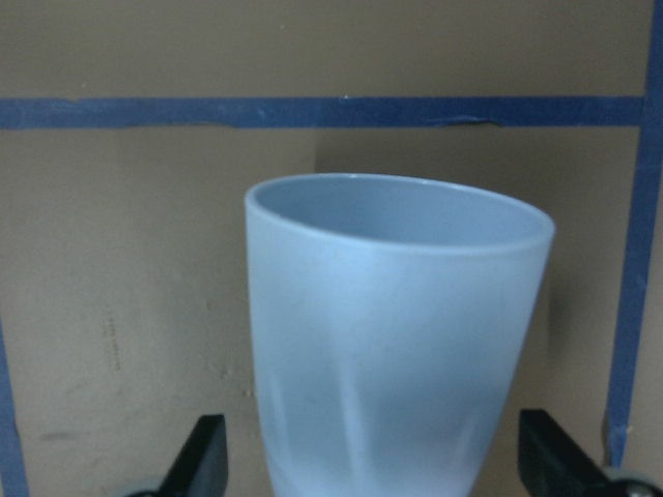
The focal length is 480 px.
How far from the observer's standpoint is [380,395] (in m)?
0.11

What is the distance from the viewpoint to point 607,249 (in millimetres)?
176

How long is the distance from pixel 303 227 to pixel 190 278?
86mm

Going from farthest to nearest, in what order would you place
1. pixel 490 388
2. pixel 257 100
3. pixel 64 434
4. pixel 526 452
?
pixel 64 434, pixel 257 100, pixel 526 452, pixel 490 388

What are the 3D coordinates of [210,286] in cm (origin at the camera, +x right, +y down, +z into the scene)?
(-4.4, 1.3, 17.4)

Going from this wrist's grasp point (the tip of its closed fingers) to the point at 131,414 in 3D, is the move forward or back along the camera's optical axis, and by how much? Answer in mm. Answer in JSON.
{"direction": "forward", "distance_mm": 24}

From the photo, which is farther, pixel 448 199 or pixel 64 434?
pixel 64 434

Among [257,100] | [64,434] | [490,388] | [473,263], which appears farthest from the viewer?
[64,434]

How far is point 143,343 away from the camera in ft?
0.58

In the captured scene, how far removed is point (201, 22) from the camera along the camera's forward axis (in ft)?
0.51

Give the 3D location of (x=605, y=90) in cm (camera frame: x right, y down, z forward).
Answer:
(9.3, -5.5, 16.3)

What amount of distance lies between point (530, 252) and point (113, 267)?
5.43 inches

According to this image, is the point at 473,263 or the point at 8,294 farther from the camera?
the point at 8,294

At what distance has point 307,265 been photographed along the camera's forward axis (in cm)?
10.3

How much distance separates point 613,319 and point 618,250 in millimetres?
27

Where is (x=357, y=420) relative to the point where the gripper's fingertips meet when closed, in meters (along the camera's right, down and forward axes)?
(-0.006, -0.018, -0.049)

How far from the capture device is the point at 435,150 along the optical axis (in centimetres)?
16.6

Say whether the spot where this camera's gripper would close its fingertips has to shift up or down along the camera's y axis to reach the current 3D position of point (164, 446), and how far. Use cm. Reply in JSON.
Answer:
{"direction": "down", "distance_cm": 1.9}

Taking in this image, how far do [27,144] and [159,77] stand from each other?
5.0 centimetres

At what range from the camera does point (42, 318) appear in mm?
175

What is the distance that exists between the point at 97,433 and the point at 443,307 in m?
0.15

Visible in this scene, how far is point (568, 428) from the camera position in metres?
0.19

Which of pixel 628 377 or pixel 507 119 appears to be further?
pixel 628 377

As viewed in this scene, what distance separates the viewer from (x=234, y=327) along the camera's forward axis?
178 millimetres

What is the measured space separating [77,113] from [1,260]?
0.196 feet

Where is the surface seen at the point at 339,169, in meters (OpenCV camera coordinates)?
(0.002, -0.028, 0.166)

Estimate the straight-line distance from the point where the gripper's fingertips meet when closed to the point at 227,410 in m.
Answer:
0.06
